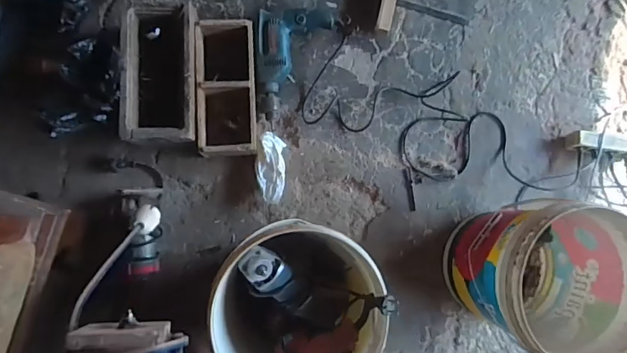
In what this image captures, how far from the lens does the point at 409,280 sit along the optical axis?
3.857ft

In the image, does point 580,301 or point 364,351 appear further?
point 580,301

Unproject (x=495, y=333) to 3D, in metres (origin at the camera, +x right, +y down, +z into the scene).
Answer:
(0.467, 0.401, 1.187)

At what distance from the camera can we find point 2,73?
1.075m

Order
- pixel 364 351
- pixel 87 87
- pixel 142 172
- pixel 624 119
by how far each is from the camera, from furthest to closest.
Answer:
pixel 624 119
pixel 142 172
pixel 87 87
pixel 364 351

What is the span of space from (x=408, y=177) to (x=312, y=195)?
0.249 meters

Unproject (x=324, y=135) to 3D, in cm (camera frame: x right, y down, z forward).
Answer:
(2.7, -10.3, 118.3)

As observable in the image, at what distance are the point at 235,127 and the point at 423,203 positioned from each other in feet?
1.647

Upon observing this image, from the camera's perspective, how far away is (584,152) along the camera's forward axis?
3.884 ft

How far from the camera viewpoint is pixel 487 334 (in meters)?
1.187

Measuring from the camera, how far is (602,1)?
49.82 inches

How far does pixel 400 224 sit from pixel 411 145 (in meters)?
0.204

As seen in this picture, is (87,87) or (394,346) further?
(394,346)

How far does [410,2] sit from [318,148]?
1.458ft

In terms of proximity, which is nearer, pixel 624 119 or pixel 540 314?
pixel 540 314

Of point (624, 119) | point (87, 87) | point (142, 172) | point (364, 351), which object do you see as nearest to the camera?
point (364, 351)

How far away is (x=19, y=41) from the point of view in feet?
3.512

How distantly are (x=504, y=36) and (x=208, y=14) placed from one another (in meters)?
0.757

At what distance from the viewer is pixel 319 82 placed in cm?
118.6

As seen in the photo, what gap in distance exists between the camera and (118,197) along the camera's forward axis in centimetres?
102.3

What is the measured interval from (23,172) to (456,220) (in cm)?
104.1

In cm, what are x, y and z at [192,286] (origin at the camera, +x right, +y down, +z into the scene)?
(-28.4, 25.9, 111.6)

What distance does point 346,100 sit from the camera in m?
1.194
